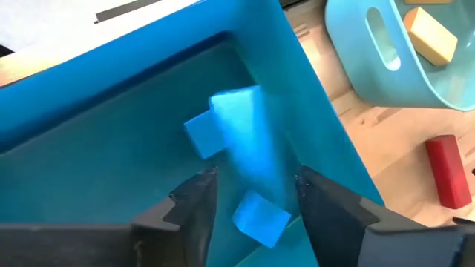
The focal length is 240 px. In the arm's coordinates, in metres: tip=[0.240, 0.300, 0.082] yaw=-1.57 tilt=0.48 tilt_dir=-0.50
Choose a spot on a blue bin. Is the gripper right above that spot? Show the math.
Blue bin: pixel (98, 152)
Going straight down, the gripper lands at: (224, 166)
Offset right in the image ≈ -0.095 m
Offset up in the image ≈ 0.013 m
Image right, in the arm's axes = (cos(yaw), sin(yaw)) = (cos(-1.57), sin(-1.57)) = (0.001, -1.000)
Image up, in the arm's axes = (-sin(yaw), cos(yaw)) = (1.000, 0.001)
Move = offset right × image right + offset up × image up = -0.095 × (0.001, -1.000) + 0.013 × (1.000, 0.001) = (0.013, 0.095) m
Target = tip + move = (0.240, 0.300) + (0.013, 0.095) = (0.253, 0.395) m
Distance to move = √(0.013² + 0.095²) = 0.096 m
Lined up (within 0.02 m)? 0.096 ≥ 0.02, so no
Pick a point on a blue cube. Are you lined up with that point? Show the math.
Blue cube: pixel (261, 219)
Going straight down, the gripper lands at: (224, 166)
Offset right in the image ≈ 0.022 m
Offset up in the image ≈ -0.037 m
Image right, in the arm's axes = (cos(yaw), sin(yaw)) = (cos(-1.57), sin(-1.57)) = (0.001, -1.000)
Image up, in the arm's axes = (-sin(yaw), cos(yaw)) = (1.000, 0.001)
Move = offset right × image right + offset up × image up = 0.022 × (0.001, -1.000) + (-0.037) × (1.000, 0.001) = (-0.037, -0.022) m
Target = tip + move = (0.240, 0.300) + (-0.037, -0.022) = (0.203, 0.278) m
Distance to move = √((-0.037)² + (-0.022)²) = 0.043 m
Lined up (within 0.02 m)? 0.043 ≥ 0.02, so no
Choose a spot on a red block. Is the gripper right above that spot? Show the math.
Red block: pixel (441, 145)
Going straight down, the gripper lands at: (224, 166)
Offset right in the image ≈ 0.225 m
Offset up in the image ≈ 0.018 m
Image right, in the arm's axes = (cos(yaw), sin(yaw)) = (cos(-1.57), sin(-1.57)) = (0.001, -1.000)
Image up, in the arm's axes = (-sin(yaw), cos(yaw)) = (1.000, 0.001)
Move = offset right × image right + offset up × image up = 0.225 × (0.001, -1.000) + 0.018 × (1.000, 0.001) = (0.018, -0.225) m
Target = tip + move = (0.240, 0.300) + (0.018, -0.225) = (0.258, 0.075) m
Distance to move = √(0.018² + (-0.225)²) = 0.226 m
Lined up (within 0.02 m)? 0.226 ≥ 0.02, so no
